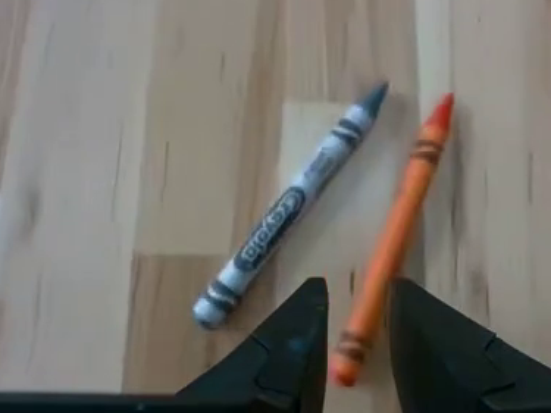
Between the grey-blue crayon at (287, 216) and pixel (53, 75), the one that comes first in depth is the grey-blue crayon at (287, 216).
Seen from the camera, pixel (475, 97) lies at a depth of 150 mm.
Checking the orange crayon at (394, 238) against pixel (293, 329), the farther from the camera turns out to be the orange crayon at (394, 238).
When pixel (215, 153) and pixel (303, 374) are compared by distance to the camera, the closer is pixel (303, 374).
Pixel (526, 49) sits 152 mm from the camera.
The estimated depth of pixel (419, 207) from the camera is 139 mm.
